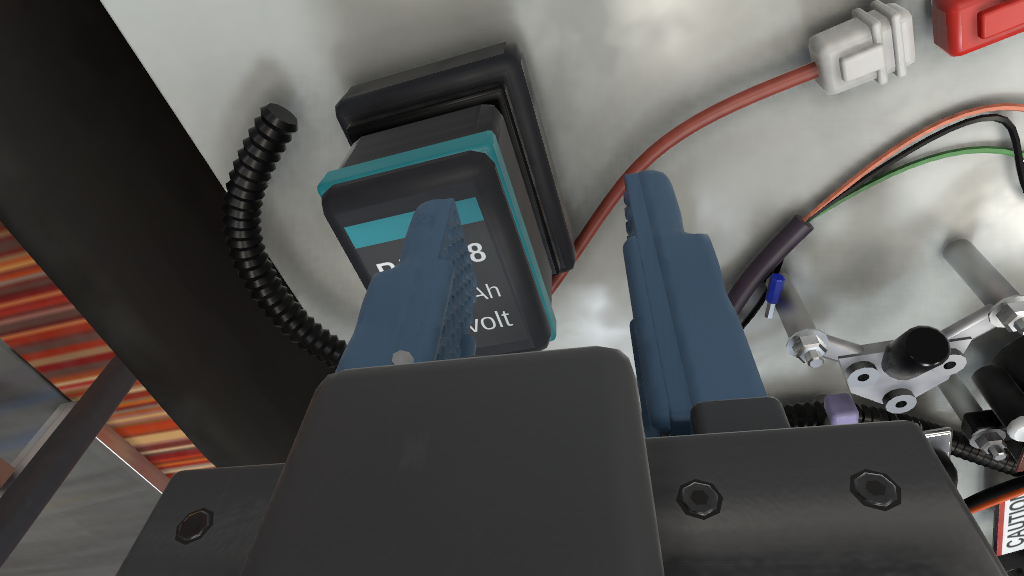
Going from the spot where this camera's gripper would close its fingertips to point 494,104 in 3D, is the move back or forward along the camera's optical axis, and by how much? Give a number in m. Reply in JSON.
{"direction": "forward", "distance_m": 0.058}

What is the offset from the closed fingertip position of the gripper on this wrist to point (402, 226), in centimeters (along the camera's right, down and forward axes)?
(-4.3, -0.5, 3.1)

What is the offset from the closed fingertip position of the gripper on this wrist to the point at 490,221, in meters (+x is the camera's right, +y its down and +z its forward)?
(-0.015, -0.006, 0.029)

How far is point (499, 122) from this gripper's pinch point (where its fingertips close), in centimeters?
6.4

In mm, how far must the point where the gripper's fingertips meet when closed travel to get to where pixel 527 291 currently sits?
50

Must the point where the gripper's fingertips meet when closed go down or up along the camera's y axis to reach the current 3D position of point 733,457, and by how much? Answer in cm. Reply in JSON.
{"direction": "down", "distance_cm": 3.4}

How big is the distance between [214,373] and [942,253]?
14.64 inches

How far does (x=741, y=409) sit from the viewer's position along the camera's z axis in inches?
3.29

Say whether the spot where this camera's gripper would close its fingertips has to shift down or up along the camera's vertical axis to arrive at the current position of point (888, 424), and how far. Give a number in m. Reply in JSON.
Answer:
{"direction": "down", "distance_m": 0.030}

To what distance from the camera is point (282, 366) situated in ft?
1.232

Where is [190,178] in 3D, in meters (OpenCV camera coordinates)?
(-0.167, -0.057, 0.312)

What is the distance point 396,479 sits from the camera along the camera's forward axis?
4.8 cm

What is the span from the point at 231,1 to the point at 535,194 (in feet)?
0.448

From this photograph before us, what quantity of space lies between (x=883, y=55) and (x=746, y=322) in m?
0.141

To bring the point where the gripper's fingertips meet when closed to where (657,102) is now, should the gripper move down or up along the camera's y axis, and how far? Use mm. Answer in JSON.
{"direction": "up", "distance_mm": 60}

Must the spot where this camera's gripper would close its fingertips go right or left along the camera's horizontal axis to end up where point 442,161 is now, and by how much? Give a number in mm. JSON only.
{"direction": "left", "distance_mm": 30}

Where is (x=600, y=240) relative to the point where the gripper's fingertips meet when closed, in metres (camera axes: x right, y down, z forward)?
(0.033, -0.008, 0.129)

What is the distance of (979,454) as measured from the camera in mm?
347

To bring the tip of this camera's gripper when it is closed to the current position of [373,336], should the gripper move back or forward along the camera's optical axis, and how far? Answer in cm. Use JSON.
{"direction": "back", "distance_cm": 4.4}

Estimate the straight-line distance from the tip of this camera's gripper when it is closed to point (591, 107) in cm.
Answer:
11.0
